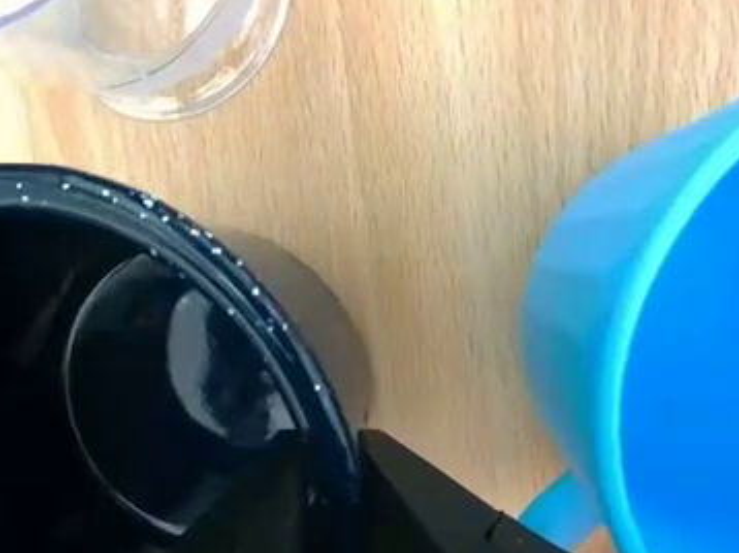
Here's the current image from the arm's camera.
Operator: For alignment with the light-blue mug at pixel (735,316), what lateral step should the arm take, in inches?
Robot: right: 4
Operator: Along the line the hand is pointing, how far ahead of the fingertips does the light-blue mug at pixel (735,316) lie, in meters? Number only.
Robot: 0.04
